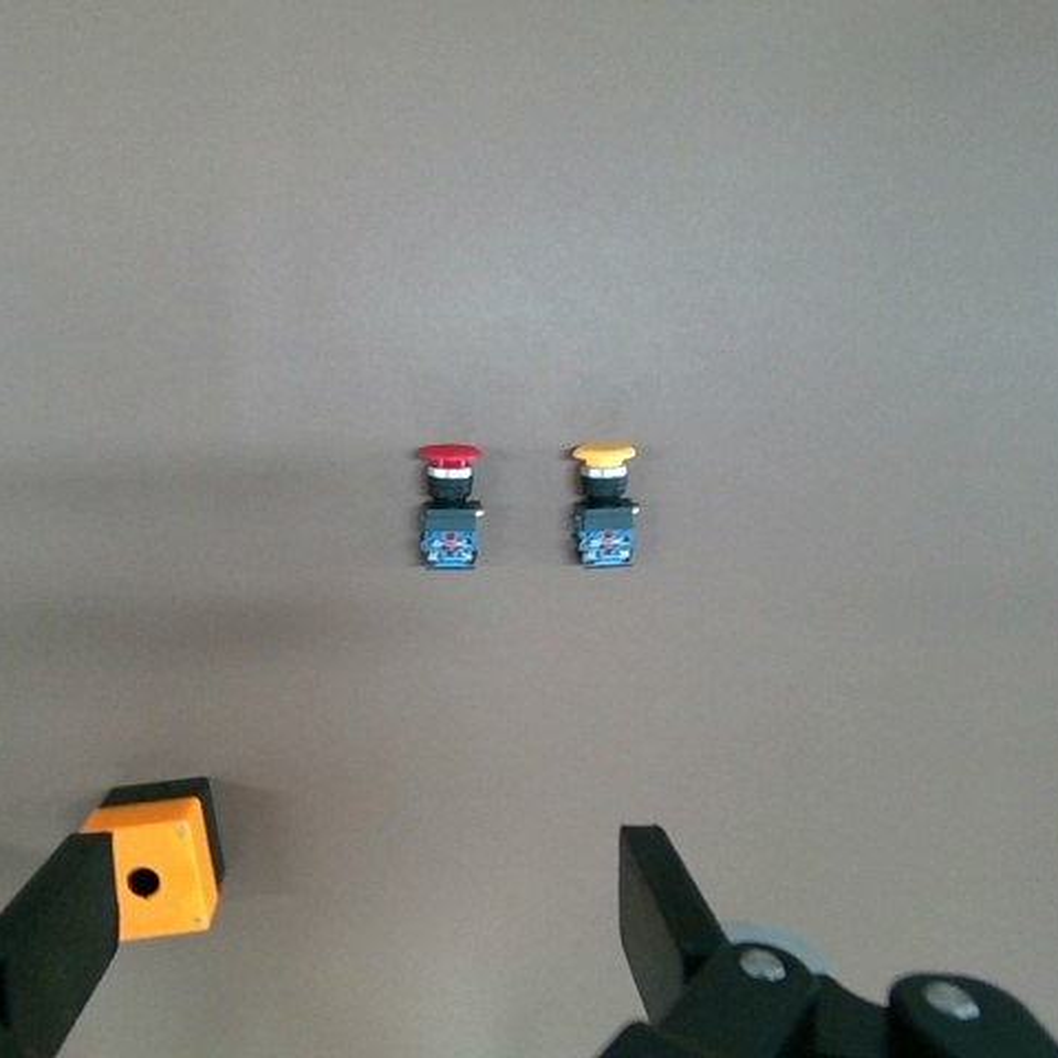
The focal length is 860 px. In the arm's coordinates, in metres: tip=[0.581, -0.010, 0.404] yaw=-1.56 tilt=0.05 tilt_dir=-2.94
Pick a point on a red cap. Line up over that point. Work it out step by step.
Red cap: at (446, 457)
Where the gripper would land: (395, 524)
Offset right in the picture: about 0.032 m
Offset up in the picture: about 0.046 m
Picture right, in the arm's axes = (cos(yaw), sin(yaw)) = (cos(-1.56), sin(-1.56)) = (0.011, -1.000)
Picture up, in the arm's axes = (-sin(yaw), cos(yaw)) = (1.000, 0.011)
Move = offset right * picture right + offset up * picture up = 0.032 * (0.011, -1.000) + 0.046 * (1.000, 0.011) = (0.046, -0.031) m
Goal = tip + move = (0.581, -0.010) + (0.046, -0.031) = (0.627, -0.041) m
Distance to move = sqrt(0.046^2 + (-0.031)^2) = 0.055 m
Lined up to begin with (within 0.02 m)? 0.055 >= 0.02, so no
